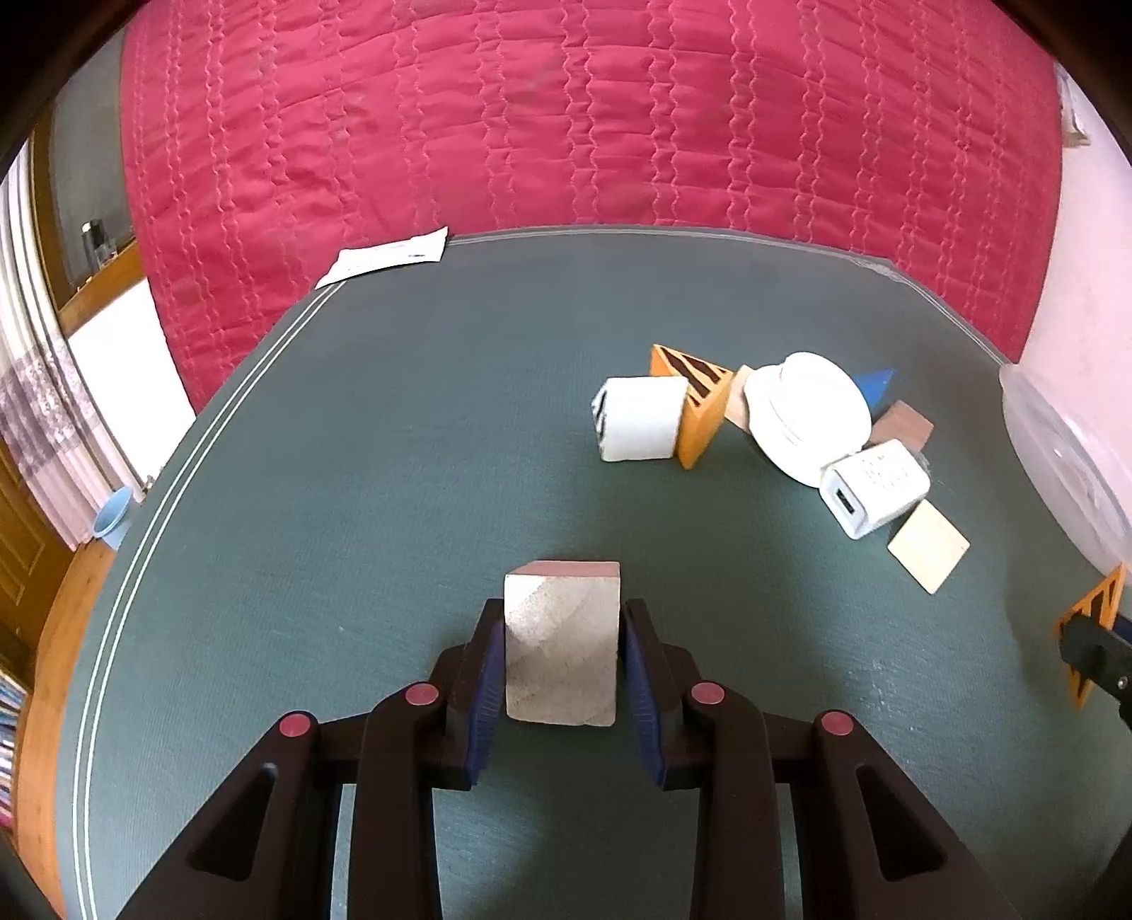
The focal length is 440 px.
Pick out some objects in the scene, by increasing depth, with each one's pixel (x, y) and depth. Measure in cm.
1. white usb charger: [864, 490]; 13.9 cm
2. white round plastic object: [806, 415]; 15.7 cm
3. brown wooden block: [901, 422]; 17.8 cm
4. blue triangular block: [873, 386]; 18.9 cm
5. white paper: [349, 263]; 41.0 cm

